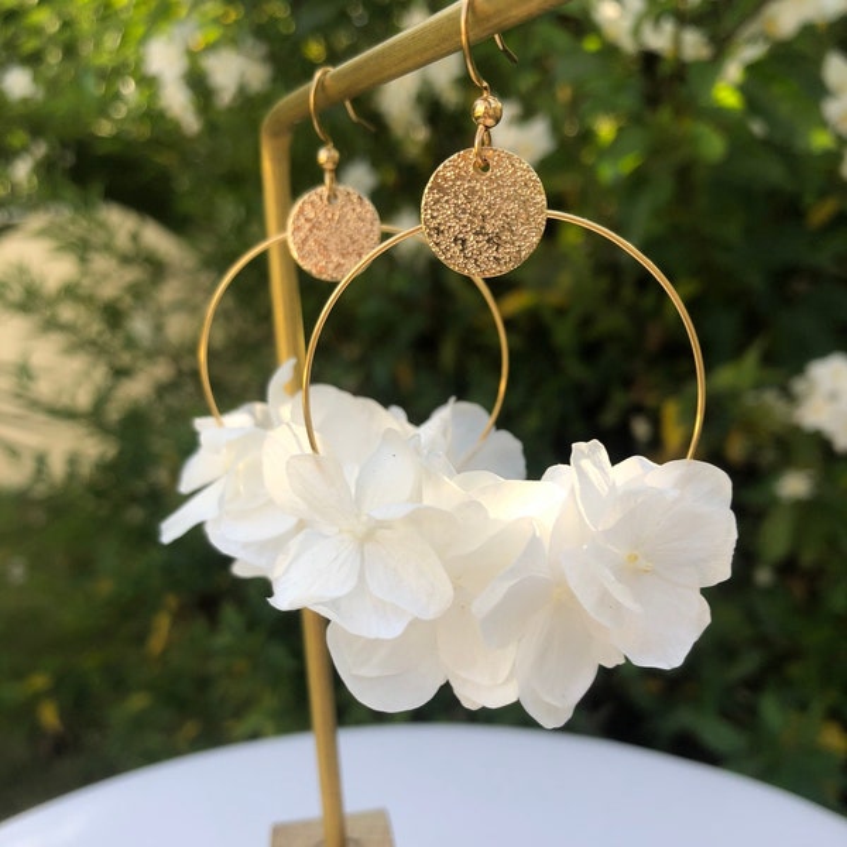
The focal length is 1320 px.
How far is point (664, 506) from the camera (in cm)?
13.2
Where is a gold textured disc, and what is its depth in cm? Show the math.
Position in the image: (483, 212)
Opposite edges: (451, 267), (518, 155)
Size in pixels = sqrt((518 - 451)^2 + (267 - 155)^2) = 131 px
Real size ≈ 1.4 cm
Depth = focal length * real size / size in pixels = 1320 * 1.4 / 131 = 14.1 cm
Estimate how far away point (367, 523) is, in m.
0.14
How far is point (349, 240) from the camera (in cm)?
16.6
